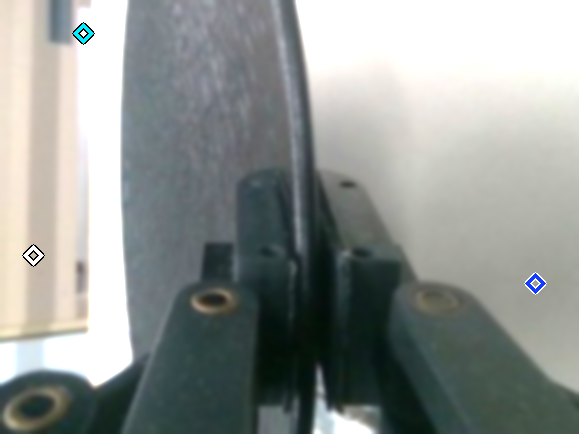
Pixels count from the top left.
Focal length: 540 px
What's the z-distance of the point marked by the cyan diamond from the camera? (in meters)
1.49 m
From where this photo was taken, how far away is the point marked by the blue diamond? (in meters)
0.18 m
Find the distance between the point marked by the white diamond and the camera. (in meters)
1.38 m
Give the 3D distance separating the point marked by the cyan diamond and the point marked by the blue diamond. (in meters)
1.58 m
